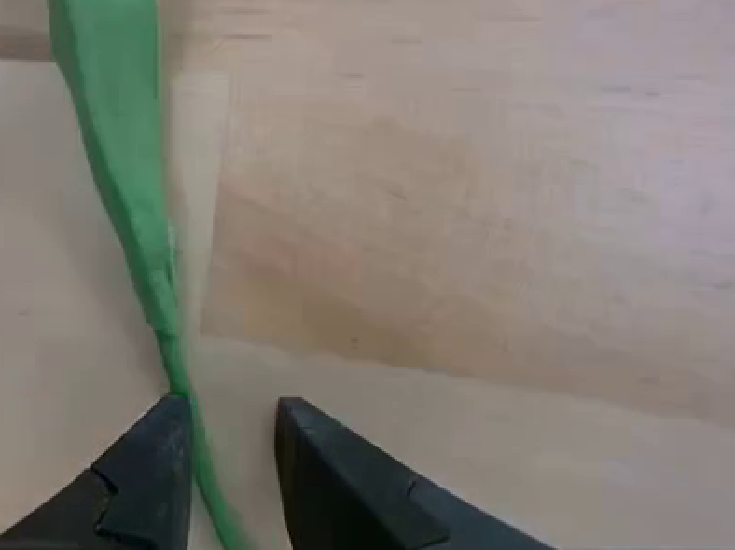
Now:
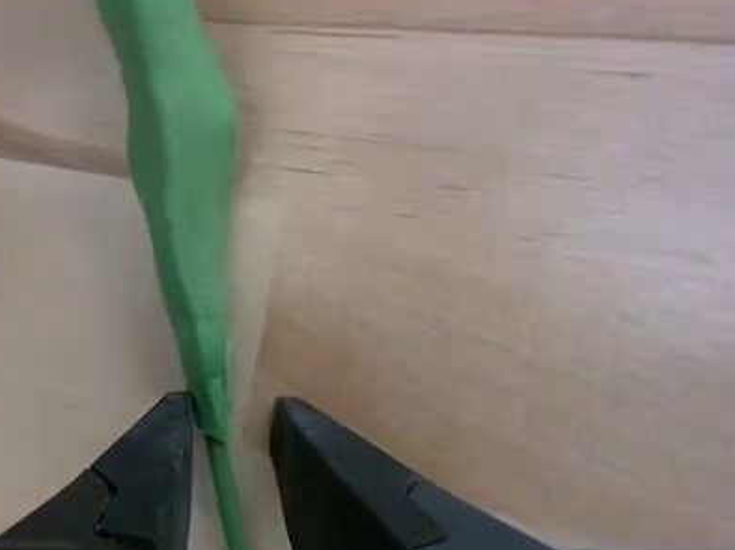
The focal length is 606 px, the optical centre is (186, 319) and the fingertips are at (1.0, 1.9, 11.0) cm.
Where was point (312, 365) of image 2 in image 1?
[268, 243]
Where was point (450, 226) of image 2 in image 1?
[407, 83]
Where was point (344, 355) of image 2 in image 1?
[302, 230]
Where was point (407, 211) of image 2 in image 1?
[360, 71]
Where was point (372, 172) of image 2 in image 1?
[320, 32]
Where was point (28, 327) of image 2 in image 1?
out of view
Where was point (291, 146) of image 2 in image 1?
[229, 10]
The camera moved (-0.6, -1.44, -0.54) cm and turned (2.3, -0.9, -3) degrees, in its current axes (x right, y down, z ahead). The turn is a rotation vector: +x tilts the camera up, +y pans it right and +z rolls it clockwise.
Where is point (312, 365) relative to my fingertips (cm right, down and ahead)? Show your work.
In image 1: (268, 243)
Lens distortion: small
With the camera's turn undone = (268, 243) rotated by (-2.3, 0.9, 3) degrees = (281, 272)
Parallax in y = 272 - 365 = -93 px
Pixels from centre = 272 - 319 = -47 px
Depth = (focal length * move down - pixels from centre * move ahead) / parallax = (606 * (-1.44) - (-47) * (-0.54)) / (-93) = (-872.64 - 25.38) / (-93) = -898.02 / (-93) = 9.7 cm
Right of the camera = (x - centre x) * depth / focal length = (312 - 186) * 9.7 / 606 = 2.0 cm
Down from the camera = (y - centre y) * depth / focal length = (365 - 319) * 9.7 / 606 = 0.7 cm
From the fingertips = (right, down, depth) - fingertips = (2.0, 0.7, 9.7) - (1.0, 1.9, 11.0) = (1.0, -1.2, -1.3) cm
Between the fingers? maybe
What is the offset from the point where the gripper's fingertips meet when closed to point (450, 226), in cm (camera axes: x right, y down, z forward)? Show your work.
In image 1: (407, 83)
Lens distortion: small
With the camera's turn undone = (407, 83) rotated by (-2.3, 0.9, 3) degrees = (426, 121)
Parallax in y = 121 - 226 = -105 px
Pixels from centre = 121 - 319 = -198 px
Depth = (focal length * move down - pixels from centre * move ahead) / parallax = (606 * (-1.44) - (-198) * (-0.54)) / (-105) = (-872.64 - 106.92) / (-105) = -979.56 / (-105) = 9.3 cm
Right of the camera = (x - centre x) * depth / focal length = (450 - 186) * 9.3 / 606 = 4.1 cm
Down from the camera = (y - centre y) * depth / focal length = (226 - 319) * 9.3 / 606 = -1.4 cm
From the fingertips = (right, down, depth) - fingertips = (4.1, -1.4, 9.3) - (1.0, 1.9, 11.0) = (3.1, -3.3, -1.7) cm
Between the fingers? no
